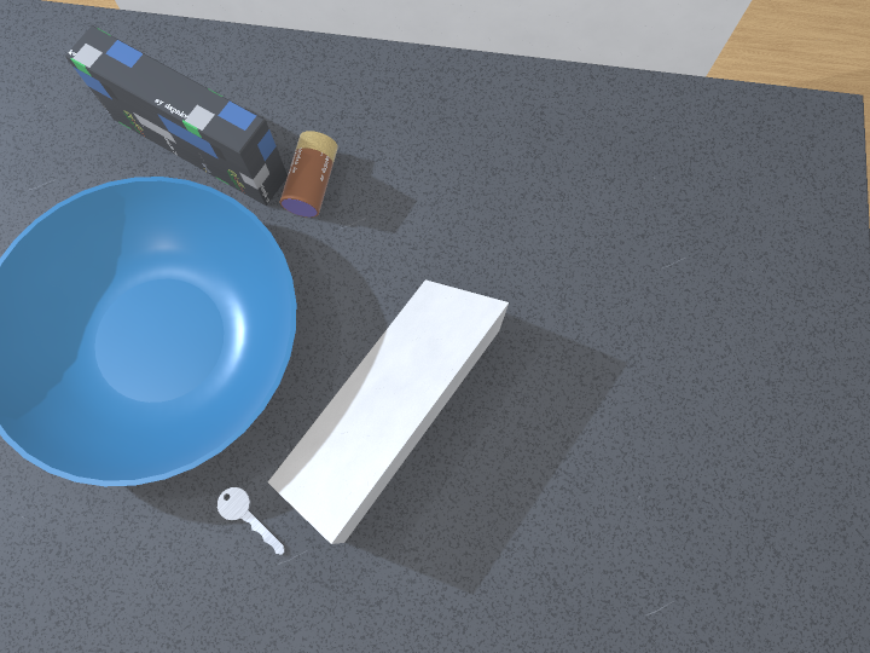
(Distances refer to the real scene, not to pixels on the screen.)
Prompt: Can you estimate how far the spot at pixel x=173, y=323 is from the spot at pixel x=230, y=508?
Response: 4.8 inches

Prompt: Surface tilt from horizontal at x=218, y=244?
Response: 39°

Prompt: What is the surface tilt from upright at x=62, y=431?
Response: 46°

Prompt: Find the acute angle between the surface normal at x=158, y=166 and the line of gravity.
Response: 0°

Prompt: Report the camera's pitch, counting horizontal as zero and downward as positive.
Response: 74°

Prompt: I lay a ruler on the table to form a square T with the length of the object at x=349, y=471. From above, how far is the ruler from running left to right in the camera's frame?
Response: 35°

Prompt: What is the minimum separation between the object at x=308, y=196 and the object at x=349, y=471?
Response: 3.2 inches

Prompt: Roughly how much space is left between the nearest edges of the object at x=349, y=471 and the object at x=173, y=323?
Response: 1.5 inches

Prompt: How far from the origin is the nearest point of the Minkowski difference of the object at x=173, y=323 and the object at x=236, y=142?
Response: 0.7 inches

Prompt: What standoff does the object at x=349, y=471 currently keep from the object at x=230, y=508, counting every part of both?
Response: 0.5 inches

